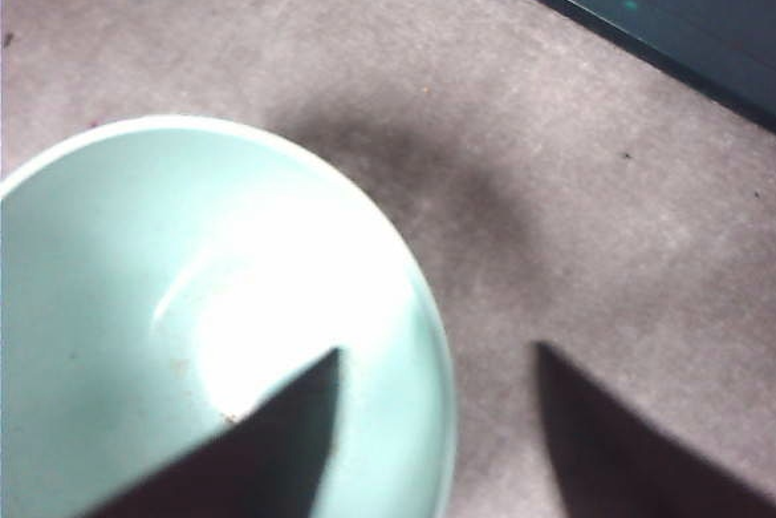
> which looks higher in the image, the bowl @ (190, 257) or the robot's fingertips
The bowl @ (190, 257).
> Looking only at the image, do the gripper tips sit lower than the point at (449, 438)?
No.
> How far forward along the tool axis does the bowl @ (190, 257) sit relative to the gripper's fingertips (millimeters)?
54 mm.
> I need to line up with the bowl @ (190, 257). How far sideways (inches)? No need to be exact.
Left by 3 in.
